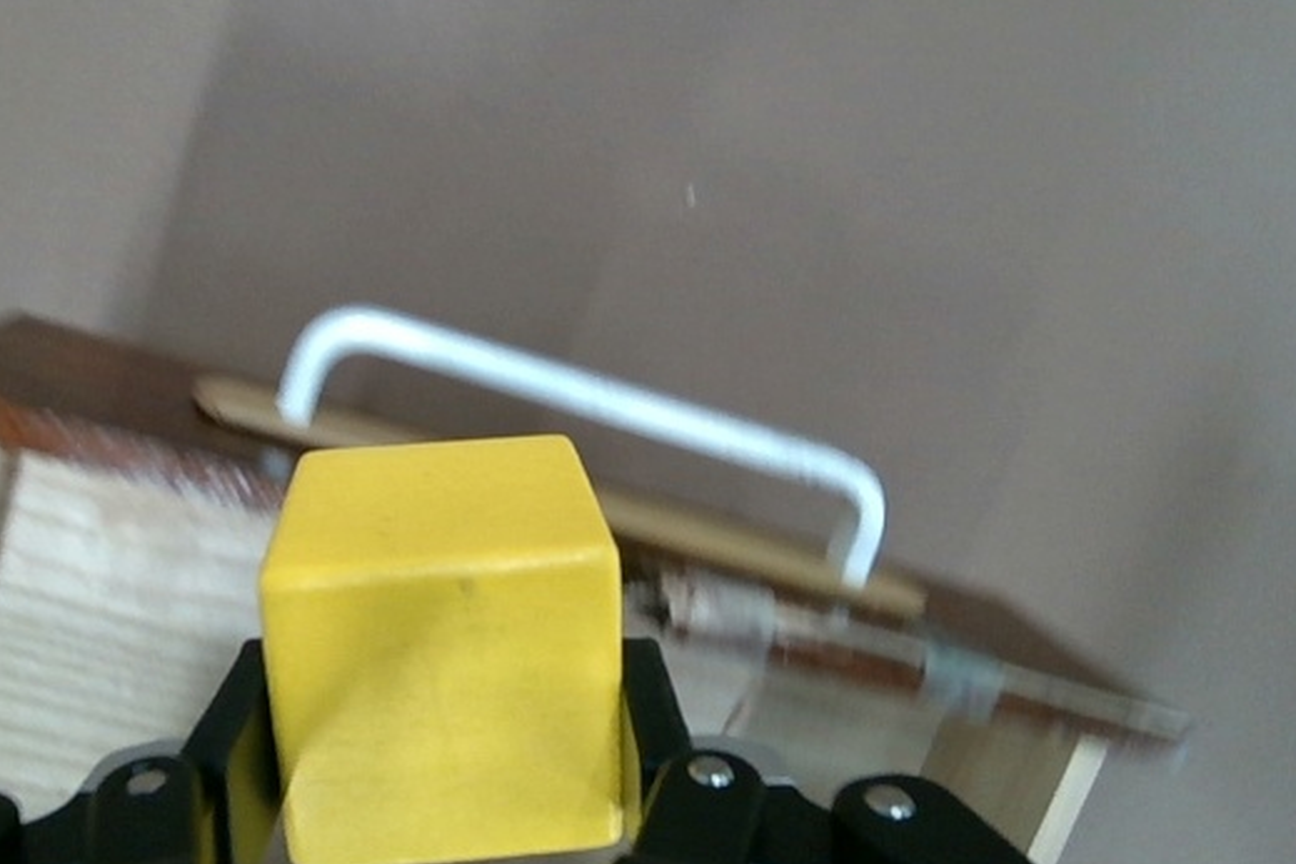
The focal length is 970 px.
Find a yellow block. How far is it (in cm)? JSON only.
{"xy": [440, 578], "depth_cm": 12.9}
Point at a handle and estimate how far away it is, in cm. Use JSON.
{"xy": [340, 333], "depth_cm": 23.6}
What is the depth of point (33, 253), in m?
0.37
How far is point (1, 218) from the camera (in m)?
0.36
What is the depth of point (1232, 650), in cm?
46.7
